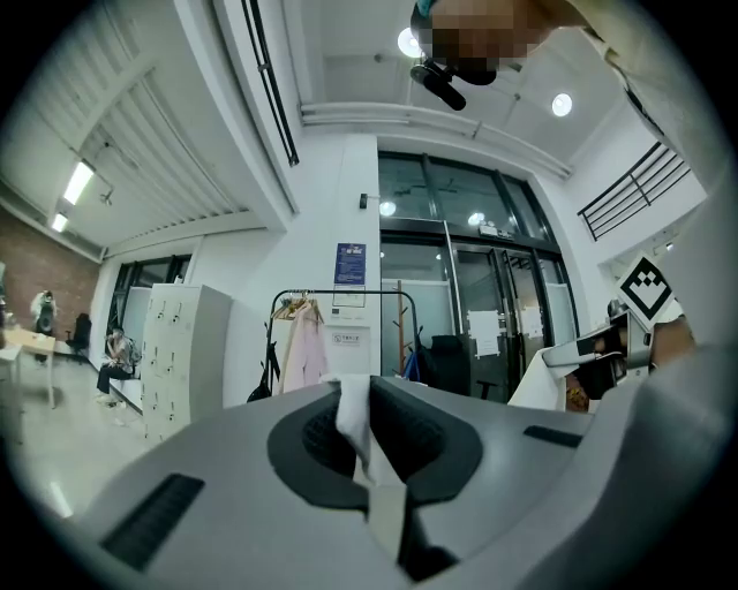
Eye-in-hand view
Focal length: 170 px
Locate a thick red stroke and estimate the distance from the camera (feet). can't see any thick red stroke
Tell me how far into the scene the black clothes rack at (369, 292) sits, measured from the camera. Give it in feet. 4.2 ft
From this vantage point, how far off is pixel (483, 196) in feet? 9.2 ft
